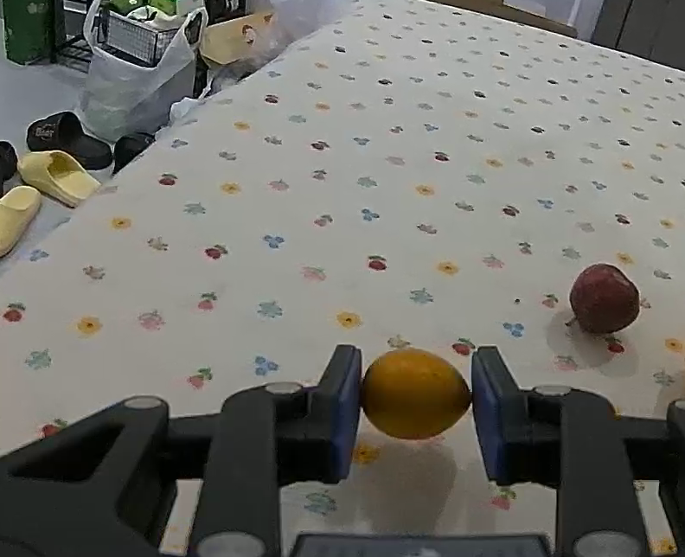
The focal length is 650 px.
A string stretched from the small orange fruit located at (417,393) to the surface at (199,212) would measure 132 millimeters.
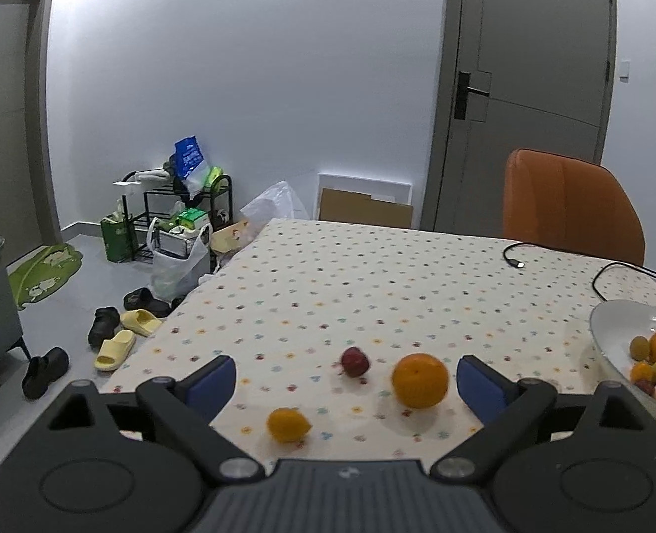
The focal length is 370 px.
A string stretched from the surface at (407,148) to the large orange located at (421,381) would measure 1570 millimeters.
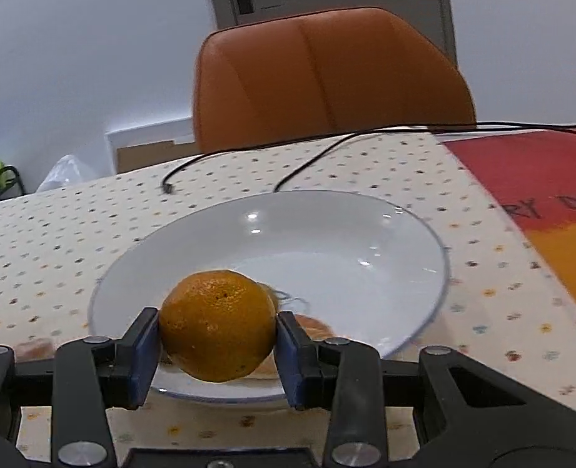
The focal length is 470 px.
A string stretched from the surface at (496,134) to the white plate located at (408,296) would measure 365 millimeters.
